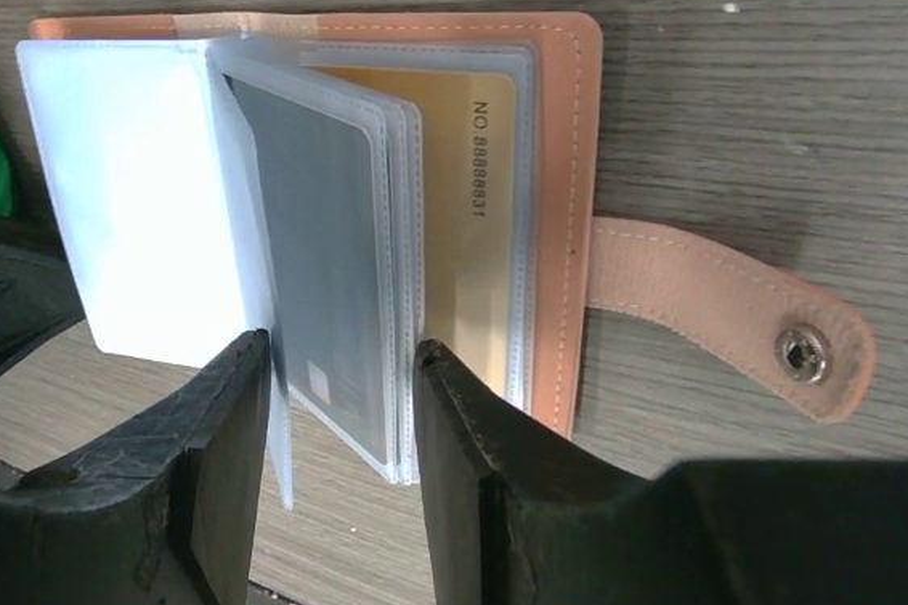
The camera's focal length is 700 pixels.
If I put my fingers on the left side of the dark grey card at x=316, y=164, from the camera's view, are they between the dark grey card at x=316, y=164 and the gold card at x=467, y=100? -> no
Which border of the image, left or right, is farther from the dark grey card at x=316, y=164? -> right
